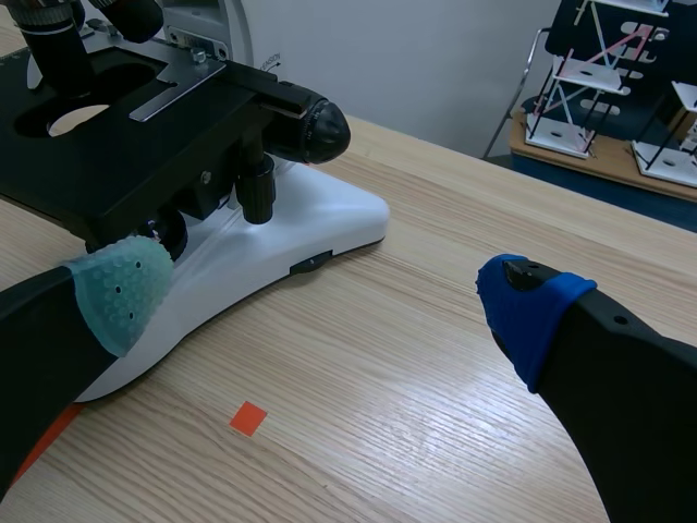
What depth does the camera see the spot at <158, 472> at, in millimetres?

273 mm

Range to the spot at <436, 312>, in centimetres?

37.5 cm

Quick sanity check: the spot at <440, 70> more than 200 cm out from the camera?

no

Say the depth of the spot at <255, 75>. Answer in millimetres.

248 mm

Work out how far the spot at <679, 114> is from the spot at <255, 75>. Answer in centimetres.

118.6 cm

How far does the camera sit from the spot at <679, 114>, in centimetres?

103.3 cm

